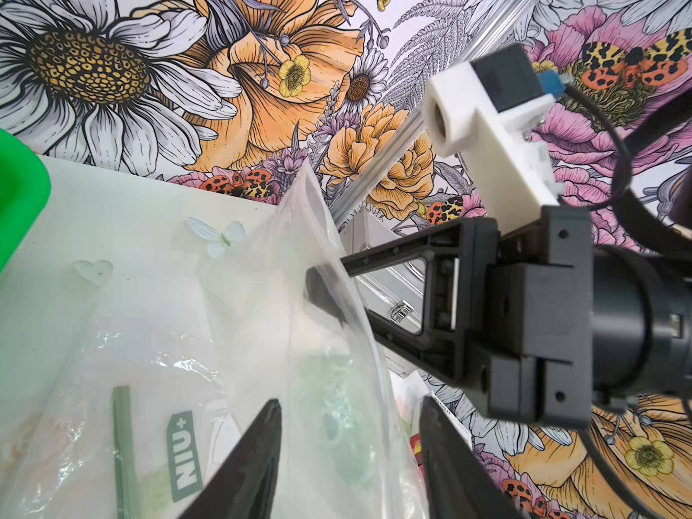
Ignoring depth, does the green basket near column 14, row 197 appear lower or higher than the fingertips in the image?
The green basket near column 14, row 197 is higher in the image.

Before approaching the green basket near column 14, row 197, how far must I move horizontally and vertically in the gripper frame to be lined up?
Go 26.5 cm left and 2.0 cm up.

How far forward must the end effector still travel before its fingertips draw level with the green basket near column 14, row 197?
15.9 cm more.

